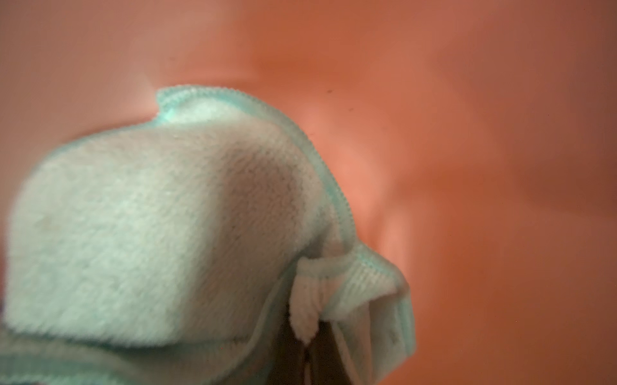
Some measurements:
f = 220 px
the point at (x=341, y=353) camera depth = 6.7 cm
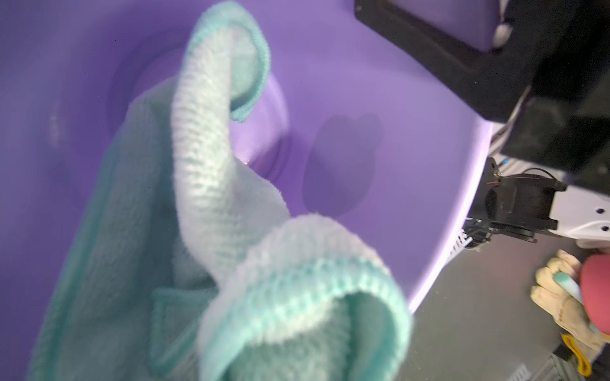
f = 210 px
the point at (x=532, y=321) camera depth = 50.4 cm
